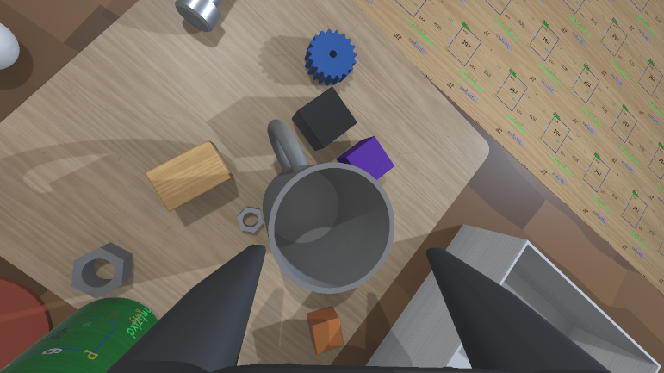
To center the nut at x=94, y=282 on the tool axis, the gripper moves 181mm left and 81mm down.
Horizontally, the block at x=324, y=119 is offset from the gripper to the left.
The distance from the fingertips to the nut at x=253, y=226 is 137mm.
In the gripper frame, the vertical correction needed to align with the cube at x=325, y=330 is 135mm down.
The Euclidean distance from the gripper fingertips to the block at x=189, y=175 is 139mm.
Lining my fingers up with the gear at x=328, y=65 takes a sideways move of 7mm left.
The left/right gap between the gripper fingers and the cube at x=325, y=330 measures 9mm left.
